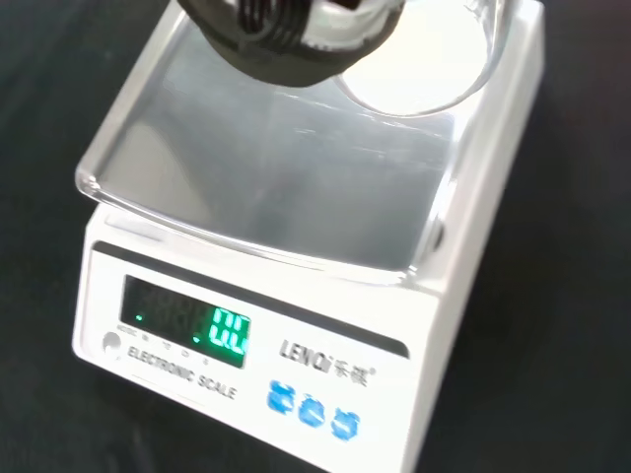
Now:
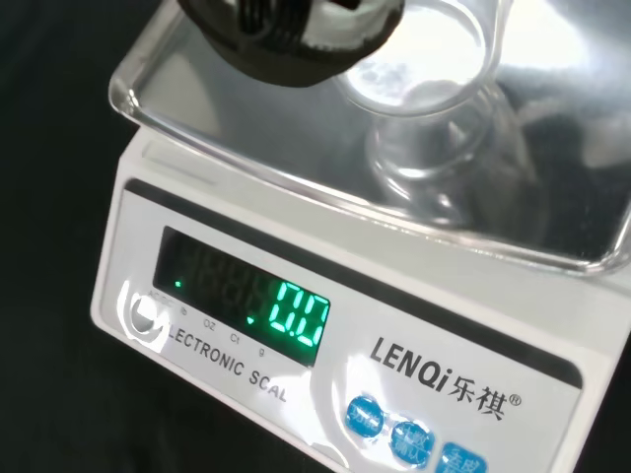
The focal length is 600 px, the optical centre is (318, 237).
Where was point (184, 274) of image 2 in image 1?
[144, 310]
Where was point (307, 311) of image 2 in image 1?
[236, 328]
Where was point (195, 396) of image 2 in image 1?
[160, 403]
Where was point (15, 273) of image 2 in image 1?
[5, 322]
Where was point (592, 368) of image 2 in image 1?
[413, 344]
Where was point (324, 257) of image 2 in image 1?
[243, 288]
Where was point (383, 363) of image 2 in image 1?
[289, 358]
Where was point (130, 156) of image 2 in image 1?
[95, 224]
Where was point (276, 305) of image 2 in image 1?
[213, 326]
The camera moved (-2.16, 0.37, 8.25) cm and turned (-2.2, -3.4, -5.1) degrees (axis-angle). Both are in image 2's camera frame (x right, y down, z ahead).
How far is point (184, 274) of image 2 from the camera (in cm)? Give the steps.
Same point in image 1: (144, 310)
Lens distortion: small
Corrected for the turn = (144, 310) rotated by (2.2, 3.4, 5.1) degrees = (178, 272)
Shift in x = 178 - 184 = -6 px, too small to triangulate
Estimated depth ≈ 22.7 cm
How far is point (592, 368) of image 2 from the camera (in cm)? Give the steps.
Same point in image 1: (413, 344)
Lens distortion: small
Corrected for the turn = (413, 344) rotated by (2.2, 3.4, 5.1) degrees = (440, 331)
Shift in x = 440 - 592 = -152 px
Pixels from centre = 440 - 318 = 122 px
Depth = (focal length · move right - pixels from centre · move ahead) / shift = (600 · (-2.16) - 122 · 8.25) / (-152) = (-1296 - 1006.5) / (-152) = -2302.5 / (-152) = 15.1 cm
